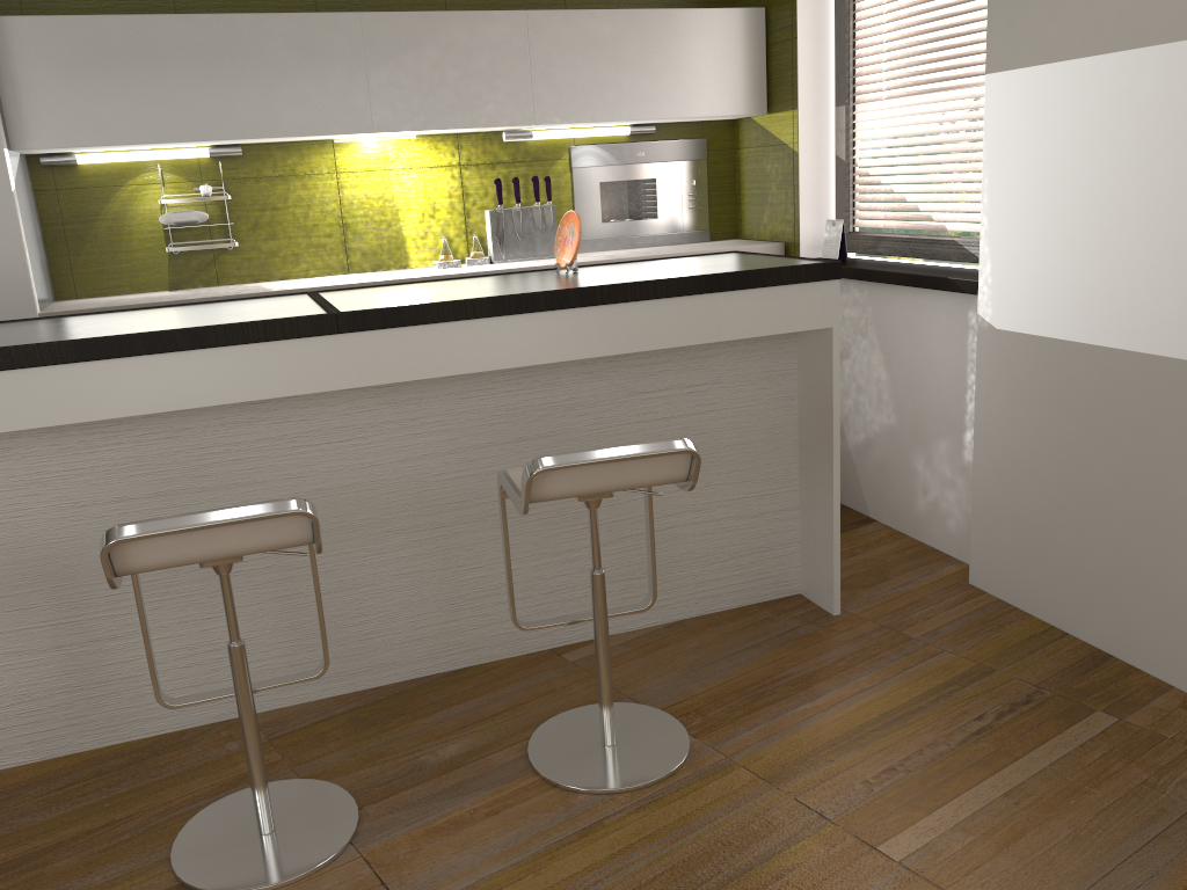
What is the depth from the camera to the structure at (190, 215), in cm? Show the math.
Edges: (219, 160), (219, 249)
True span across the line of sight: about 34.9 cm
Apparent span = 249 - 160 = 89 px
Focal length: about 1030 px
Depth = focal length * true span / apparent span = 1030 * 34.9 / 89 = 403.9 cm
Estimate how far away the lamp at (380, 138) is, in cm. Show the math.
Edges: (333, 139), (418, 137)
True span across the line of sight: about 35.0 cm
Apparent span = sqrt((418 - 333)^2 + (139 - 137)^2) = 85 px
Depth = focal length * true span / apparent span = 1030 * 35.0 / 85 = 424.1 cm
